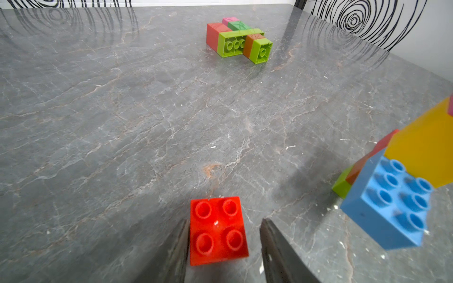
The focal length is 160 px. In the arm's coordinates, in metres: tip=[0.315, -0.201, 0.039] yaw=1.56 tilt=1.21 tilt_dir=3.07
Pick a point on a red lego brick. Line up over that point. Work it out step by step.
Red lego brick: pixel (217, 231)
Going straight down, the gripper lands at: (225, 232)
Gap right in the picture ≈ -0.005 m
Gap up in the picture ≈ -0.002 m
Picture right, in the arm's axes = (cos(yaw), sin(yaw)) = (cos(1.56), sin(1.56)) = (0.011, 1.000)
Picture up, in the arm's axes = (-sin(yaw), cos(yaw)) = (-1.000, 0.011)
Move = gap right × picture right + gap up × picture up = -0.005 × (0.011, 1.000) + (-0.002) × (-1.000, 0.011) = (0.002, -0.005) m
New position = tip + move = (0.315, -0.201) + (0.002, -0.005) = (0.317, -0.206) m
Length of the move = √(0.002² + (-0.005)²) = 0.005 m
Lined up before the move (within 0.02 m)? 0.005 < 0.02, so yes
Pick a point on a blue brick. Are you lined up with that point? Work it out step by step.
Blue brick: pixel (386, 202)
Going straight down, the gripper lands at: (225, 232)
Gap right in the picture ≈ 0.087 m
Gap up in the picture ≈ 0.010 m
Picture right, in the arm's axes = (cos(yaw), sin(yaw)) = (cos(1.56), sin(1.56)) = (0.011, 1.000)
Picture up, in the arm's axes = (-sin(yaw), cos(yaw)) = (-1.000, 0.011)
Move = gap right × picture right + gap up × picture up = 0.087 × (0.011, 1.000) + 0.010 × (-1.000, 0.011) = (-0.009, 0.087) m
New position = tip + move = (0.315, -0.201) + (-0.009, 0.087) = (0.306, -0.114) m
Length of the move = √((-0.009)² + 0.087²) = 0.087 m
Lined up (within 0.02 m)? 0.087 ≥ 0.02, so no
